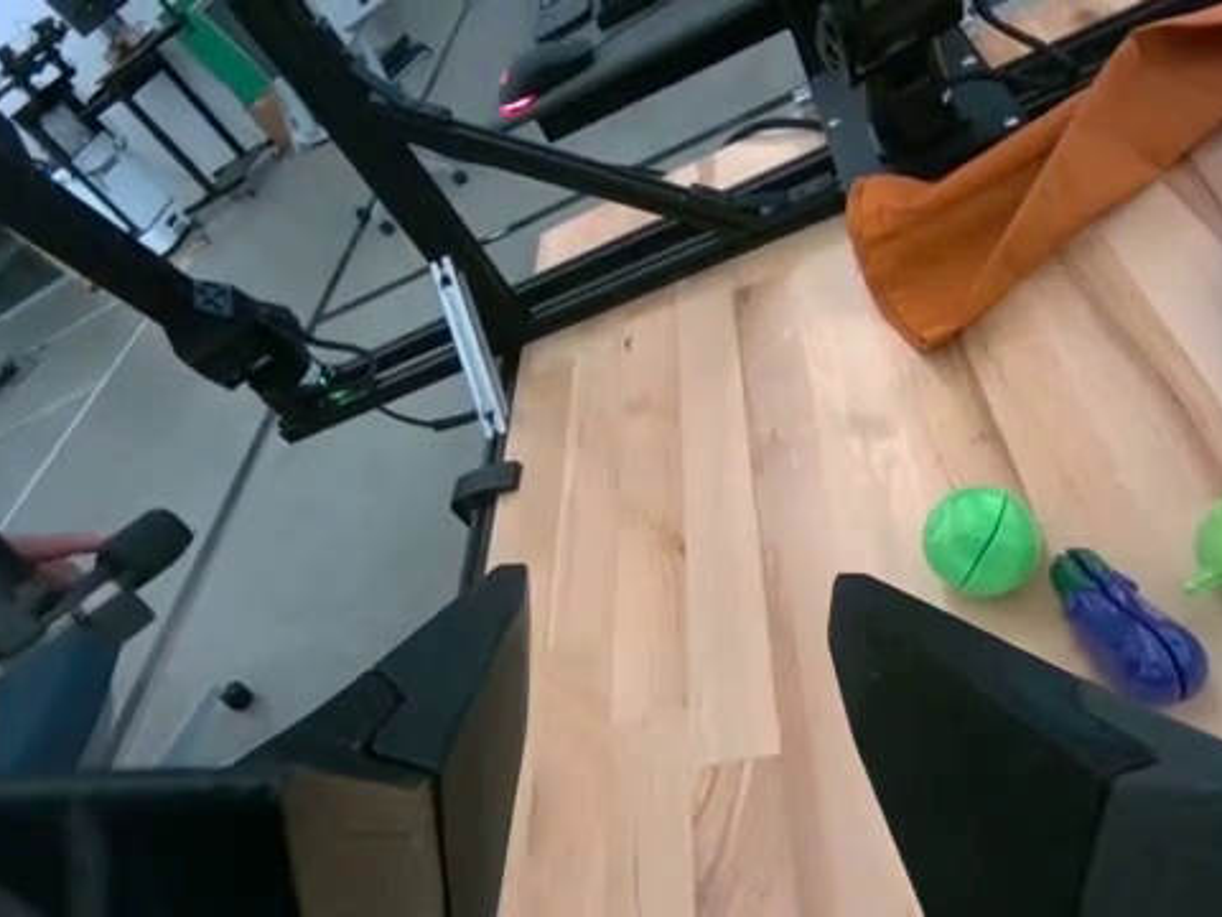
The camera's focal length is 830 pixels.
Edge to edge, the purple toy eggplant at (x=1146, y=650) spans 1.2 inches.
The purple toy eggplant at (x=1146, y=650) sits 12.2 inches from the camera.
